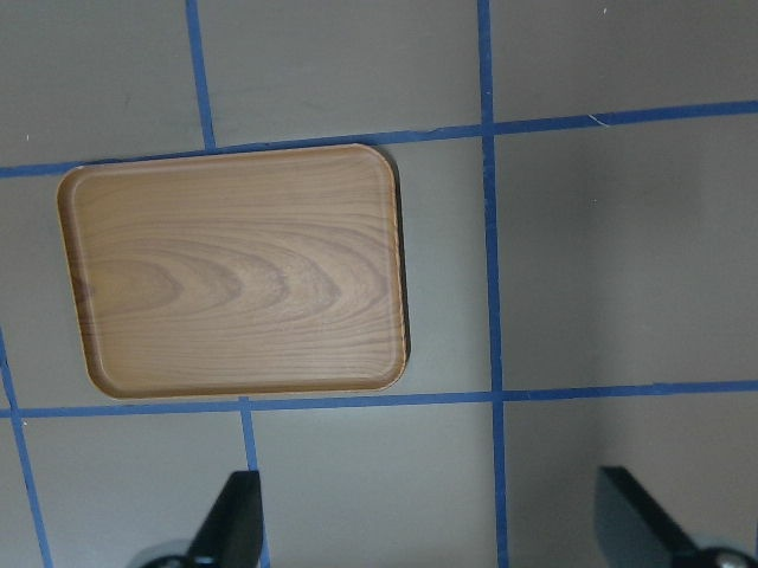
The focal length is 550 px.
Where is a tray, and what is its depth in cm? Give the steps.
Pixel: (238, 272)
Opposite edges: (73, 289), (400, 264)
Size in pixels = √((400 - 73)² + (289 - 264)²) = 328 px
Physical size ≈ 31.5 cm
Depth = focal length · physical size / size in pixels = 550 · 31.5 / 328 = 52.8 cm
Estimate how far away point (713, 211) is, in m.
0.464
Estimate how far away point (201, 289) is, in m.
0.517
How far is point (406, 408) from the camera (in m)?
0.524
